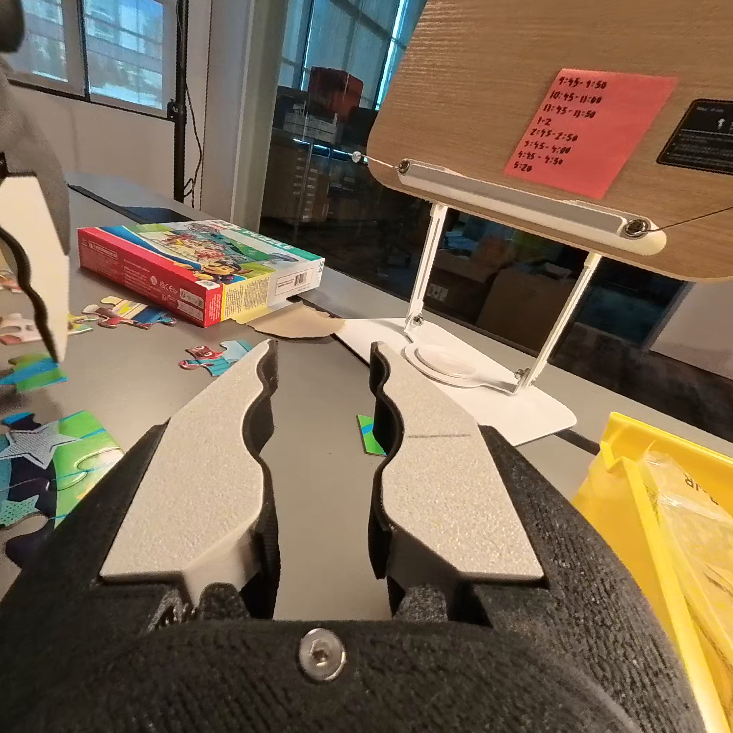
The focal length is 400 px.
The surface at <134, 18> appears at a camera distance of 8.6 ft.
The surface at <309, 607> appears at a camera distance of 0.5 ft.
The surface at <73, 150> appears at a camera distance of 8.3 ft.
The surface at <593, 379> appears at a camera distance of 8.4 ft.
